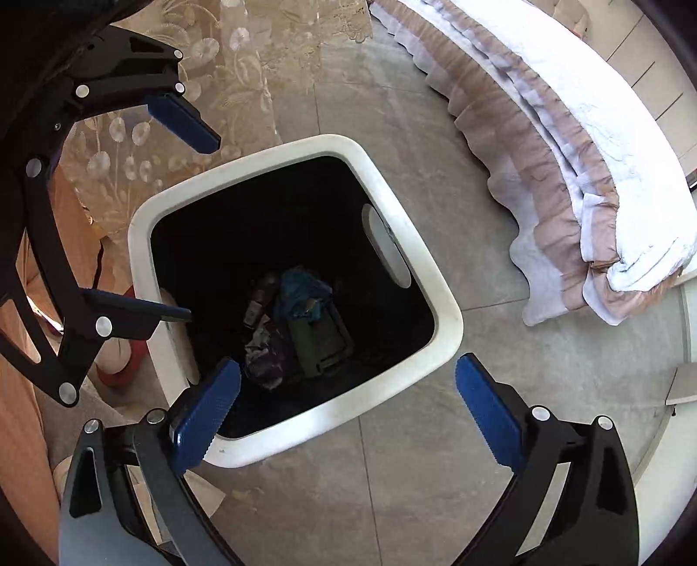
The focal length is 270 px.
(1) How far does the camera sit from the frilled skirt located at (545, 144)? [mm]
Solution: 370 mm, roughly.
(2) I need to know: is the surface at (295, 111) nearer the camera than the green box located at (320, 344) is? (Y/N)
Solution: N
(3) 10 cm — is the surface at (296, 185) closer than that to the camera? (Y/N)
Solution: N
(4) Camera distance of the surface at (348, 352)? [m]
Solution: About 0.418 m from the camera.
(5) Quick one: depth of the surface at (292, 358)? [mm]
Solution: It's 372 mm away.
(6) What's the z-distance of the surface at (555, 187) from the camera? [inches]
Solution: 15.0 in from the camera.
